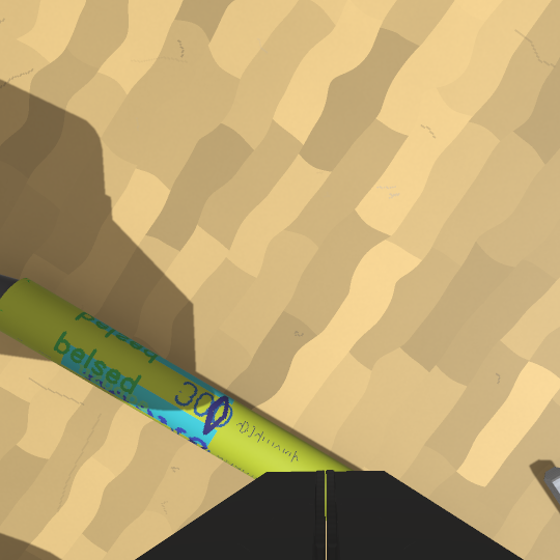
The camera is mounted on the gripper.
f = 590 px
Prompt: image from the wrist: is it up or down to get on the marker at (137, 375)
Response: up

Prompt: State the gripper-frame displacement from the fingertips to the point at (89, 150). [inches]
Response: left 2.0 inches, then up 2.4 inches, then forward 1.8 inches

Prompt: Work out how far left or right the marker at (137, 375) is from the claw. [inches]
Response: left 1.6 inches

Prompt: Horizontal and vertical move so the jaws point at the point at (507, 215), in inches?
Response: right 1.6 inches, then up 1.8 inches

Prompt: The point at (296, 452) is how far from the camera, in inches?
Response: 5.1 inches

